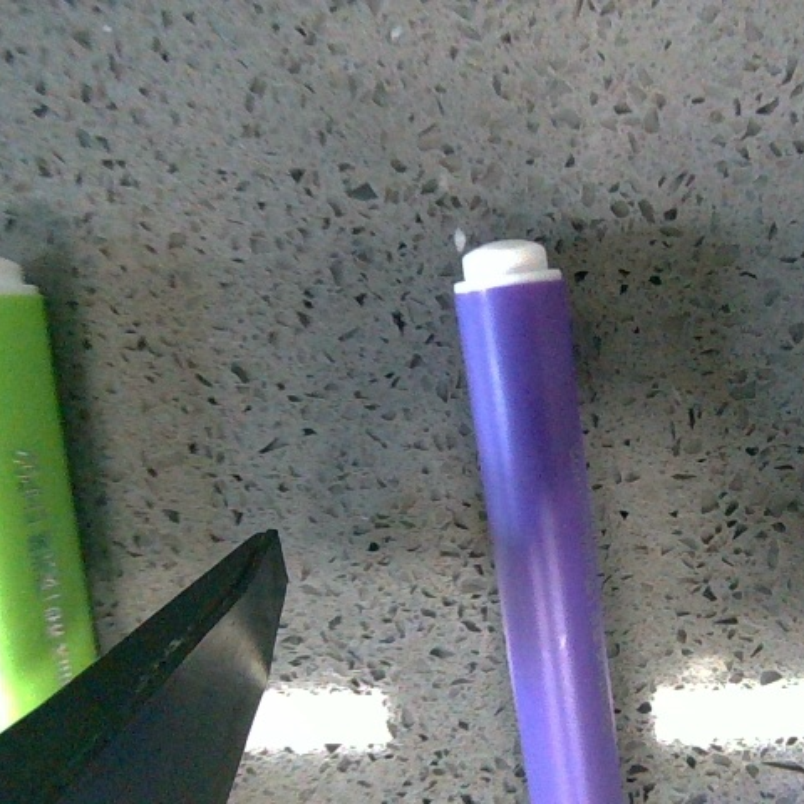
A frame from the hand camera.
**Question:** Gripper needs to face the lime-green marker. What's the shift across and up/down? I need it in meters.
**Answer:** left: 0.080 and up: 0.009

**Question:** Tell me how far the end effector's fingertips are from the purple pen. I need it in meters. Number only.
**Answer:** 0.006

